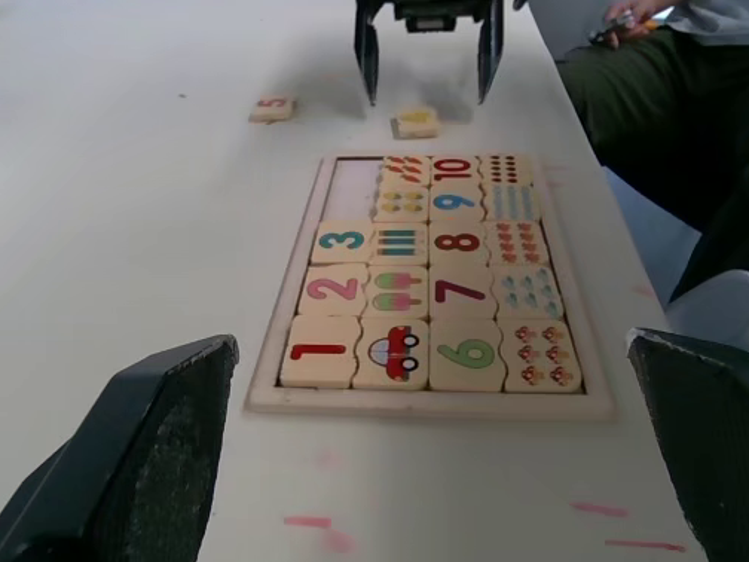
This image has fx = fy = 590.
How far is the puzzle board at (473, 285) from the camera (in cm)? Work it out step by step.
Actual size ≈ 13.1 cm
Opposite edges: (284, 281), (577, 288)
Size in pixels = √((577 - 284)² + (288 - 281)²) = 293 px
Distance from the camera = focal length × actual size / size in pixels = 590 × 13.1 / 293 = 26.4 cm
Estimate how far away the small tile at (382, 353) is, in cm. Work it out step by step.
Actual size ≈ 2.7 cm
Opposite edges: (356, 352), (426, 355)
Size in pixels = √((426 - 356)² + (355 - 352)²) = 70 px
Distance from the camera = focal length × actual size / size in pixels = 590 × 2.7 / 70 = 22.8 cm
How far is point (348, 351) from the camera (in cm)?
23.2
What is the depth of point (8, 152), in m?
0.39
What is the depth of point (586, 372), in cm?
22.2
